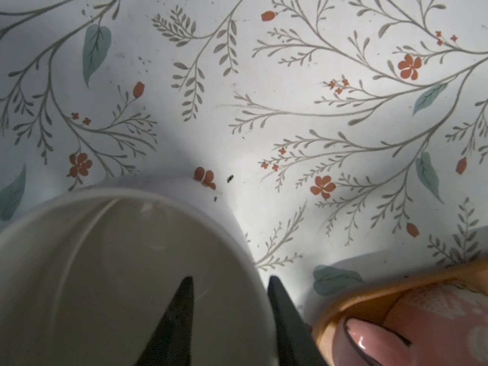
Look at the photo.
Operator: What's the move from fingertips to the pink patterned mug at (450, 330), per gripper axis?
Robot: 0.111 m to the right, 0.047 m down and 0.013 m forward.
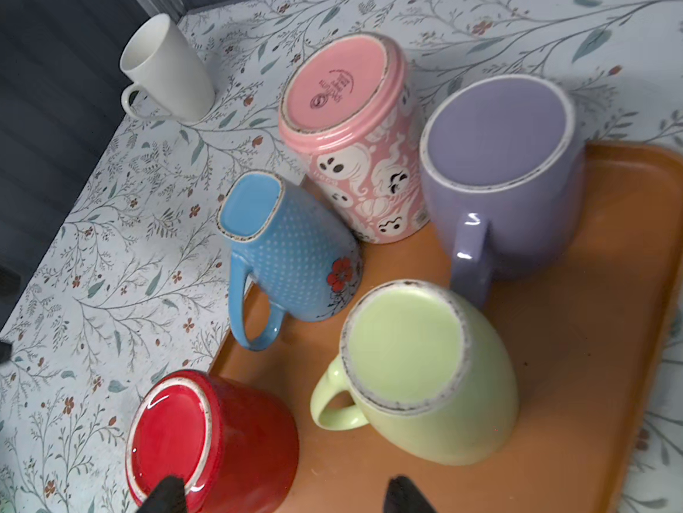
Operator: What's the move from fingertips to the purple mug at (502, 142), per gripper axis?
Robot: 0.116 m to the right, 0.052 m up and 0.149 m forward.
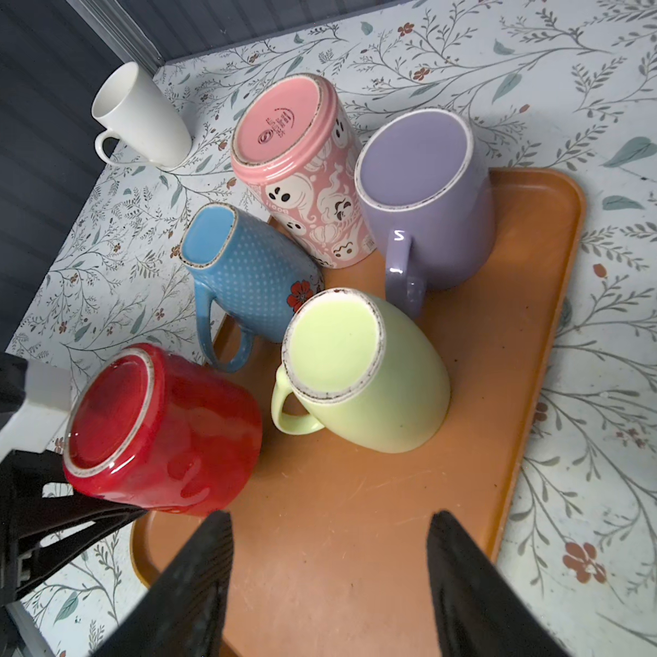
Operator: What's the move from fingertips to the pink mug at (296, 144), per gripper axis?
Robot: 0.018 m to the left, 0.076 m up and 0.187 m forward.
